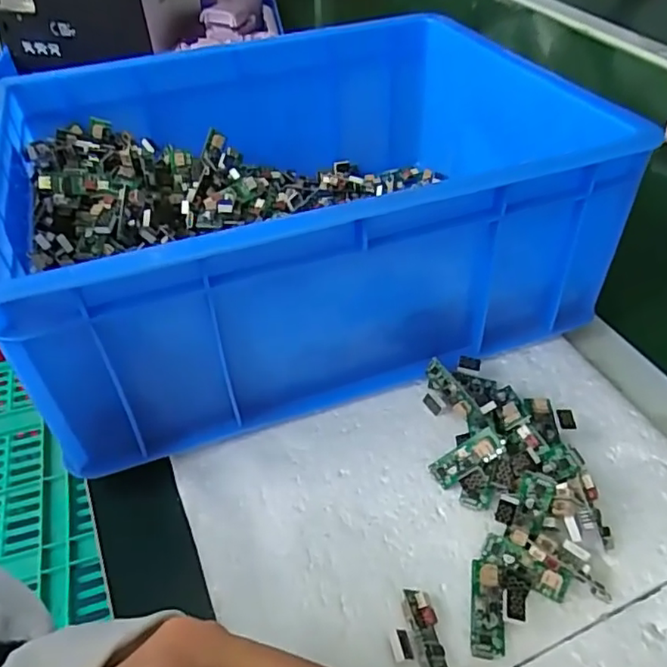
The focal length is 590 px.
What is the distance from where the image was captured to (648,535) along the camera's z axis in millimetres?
281

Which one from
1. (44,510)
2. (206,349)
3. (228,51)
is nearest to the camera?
(206,349)

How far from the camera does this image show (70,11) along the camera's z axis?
0.582 metres

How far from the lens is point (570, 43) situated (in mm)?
1018

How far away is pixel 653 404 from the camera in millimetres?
352

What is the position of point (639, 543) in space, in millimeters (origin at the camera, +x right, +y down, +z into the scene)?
(145, 99, 278)

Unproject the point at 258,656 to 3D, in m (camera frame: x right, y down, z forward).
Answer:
(-0.025, 0.106, 0.192)

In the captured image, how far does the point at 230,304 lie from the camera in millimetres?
270

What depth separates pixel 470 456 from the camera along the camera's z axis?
0.962ft

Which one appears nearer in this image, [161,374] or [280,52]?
[161,374]

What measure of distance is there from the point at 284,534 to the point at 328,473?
4.0 cm

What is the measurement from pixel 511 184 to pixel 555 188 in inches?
1.14

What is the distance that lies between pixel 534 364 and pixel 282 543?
186 mm

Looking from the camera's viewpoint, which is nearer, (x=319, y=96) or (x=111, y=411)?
(x=111, y=411)

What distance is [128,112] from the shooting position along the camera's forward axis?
428 mm

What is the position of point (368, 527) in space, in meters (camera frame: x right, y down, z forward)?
(0.017, 0.095, 0.287)

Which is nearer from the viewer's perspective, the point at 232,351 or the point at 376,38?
the point at 232,351

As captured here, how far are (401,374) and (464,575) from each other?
0.389 ft

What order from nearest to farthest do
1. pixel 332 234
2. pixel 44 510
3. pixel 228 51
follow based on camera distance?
pixel 332 234 → pixel 228 51 → pixel 44 510

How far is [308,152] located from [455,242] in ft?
0.760

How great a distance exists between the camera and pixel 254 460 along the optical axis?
31.9 cm

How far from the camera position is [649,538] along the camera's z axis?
280mm

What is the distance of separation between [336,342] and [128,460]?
12.5 cm
